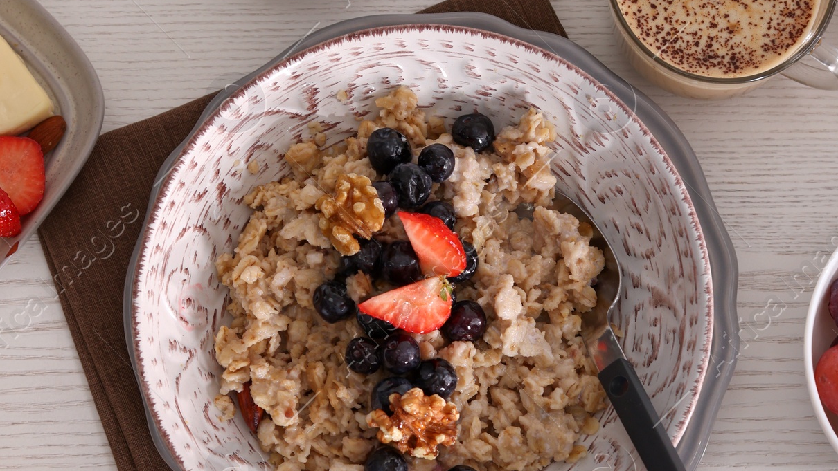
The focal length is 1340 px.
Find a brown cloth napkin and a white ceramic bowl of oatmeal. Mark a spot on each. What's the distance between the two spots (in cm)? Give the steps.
Brown cloth napkin: at (100, 305), depth ≈ 54.3 cm
White ceramic bowl of oatmeal: at (201, 310), depth ≈ 51.0 cm
Difference in the image plane ≈ 4.7 cm
Depth difference = 54.3 - 51.0 = 3.3 cm
Straight-line distance = √(difference in the image plane² + depth difference²) = √(4.7² + 3.3²) = 5.7 cm
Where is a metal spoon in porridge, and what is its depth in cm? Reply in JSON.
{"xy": [654, 434], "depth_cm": 45.0}
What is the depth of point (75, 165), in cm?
54.2
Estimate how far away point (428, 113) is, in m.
0.525
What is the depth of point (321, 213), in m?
0.497
